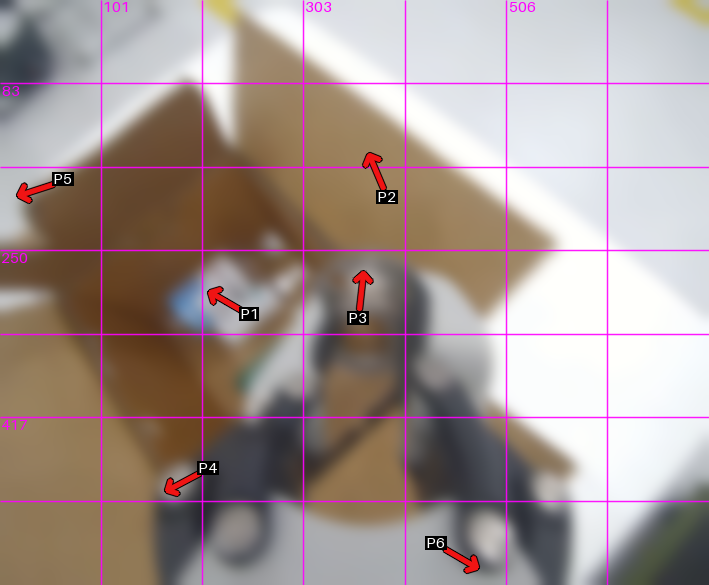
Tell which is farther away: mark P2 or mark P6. Mark P2
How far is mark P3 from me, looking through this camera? 0.128m
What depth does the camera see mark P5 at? 1.436m
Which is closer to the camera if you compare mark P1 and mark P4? Mark P4
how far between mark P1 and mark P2 0.274m
